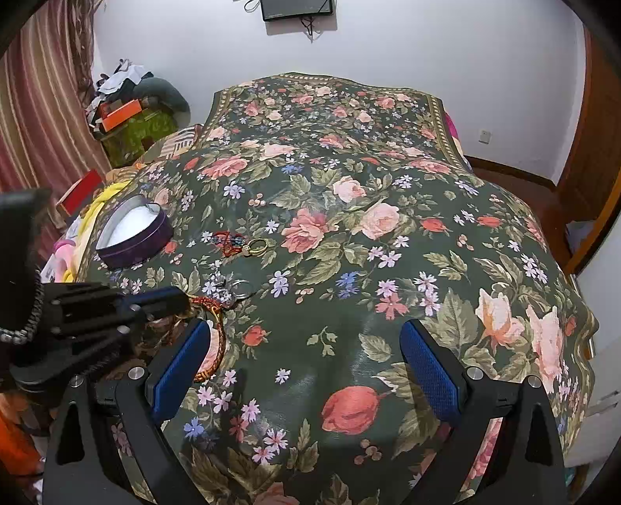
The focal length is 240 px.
Pixel (277,127) from pixel (346,177), distance? (in cm)
43.0 cm
So which is further, pixel (346,177) or pixel (232,308)?
pixel (346,177)
Pixel (144,372) or pixel (261,225): which one is nearer the camera?
pixel (144,372)
Who's closer to the camera, pixel (474,358) or pixel (277,127)?
pixel (474,358)
Guess how far pixel (275,225) is from the lens. (in cm)
24.1 cm
I'm wondering how far pixel (474,358) is from pixel (144,372). (in cm)
14.3 cm
